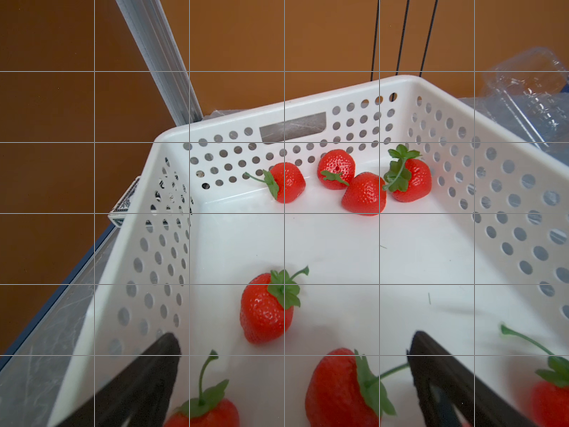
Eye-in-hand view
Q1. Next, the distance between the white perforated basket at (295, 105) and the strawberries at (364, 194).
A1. approximately 105 mm

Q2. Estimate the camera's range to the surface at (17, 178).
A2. approximately 231 mm

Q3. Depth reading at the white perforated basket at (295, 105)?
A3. approximately 233 mm

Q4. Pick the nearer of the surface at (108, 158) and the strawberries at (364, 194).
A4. the strawberries at (364, 194)

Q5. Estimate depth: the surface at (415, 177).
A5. approximately 221 mm

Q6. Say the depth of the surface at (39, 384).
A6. approximately 183 mm

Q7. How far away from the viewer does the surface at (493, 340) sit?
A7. approximately 149 mm

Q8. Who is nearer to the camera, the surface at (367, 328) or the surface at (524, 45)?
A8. the surface at (367, 328)

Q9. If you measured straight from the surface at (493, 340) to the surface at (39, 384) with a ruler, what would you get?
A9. approximately 316 mm

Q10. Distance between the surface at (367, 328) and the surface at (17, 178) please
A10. approximately 328 mm

